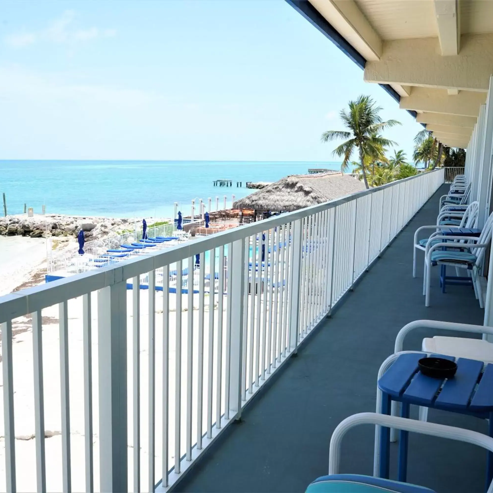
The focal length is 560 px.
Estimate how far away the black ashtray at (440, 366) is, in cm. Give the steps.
Edge pixels: (418, 365), (456, 370)
Actual size ≈ 14.8 cm
Apparent size = √((456 - 418)² + (370 - 365)²) = 38 px
Distance = focal length · actual size / apparent size = 560 · 14.8 / 38 = 218.1 cm
